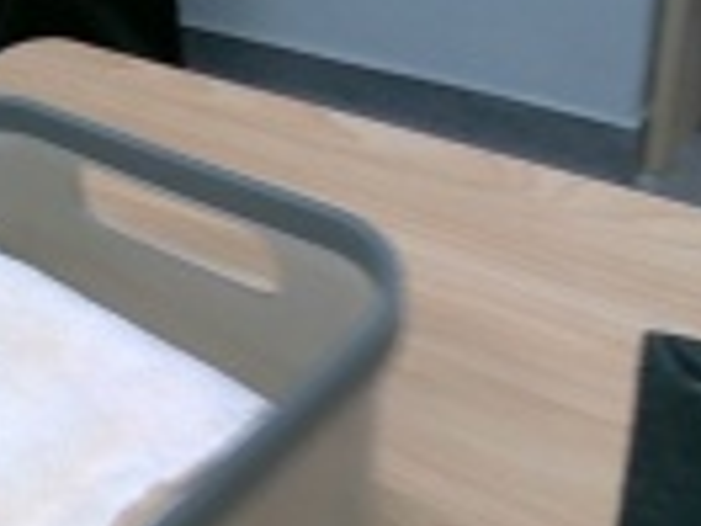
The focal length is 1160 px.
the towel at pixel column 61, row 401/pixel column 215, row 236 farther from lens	pixel column 215, row 236
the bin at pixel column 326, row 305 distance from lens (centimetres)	31
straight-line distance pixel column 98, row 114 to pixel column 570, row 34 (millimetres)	1033
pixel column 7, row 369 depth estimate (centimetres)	31
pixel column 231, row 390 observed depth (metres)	0.31
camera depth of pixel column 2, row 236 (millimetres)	389
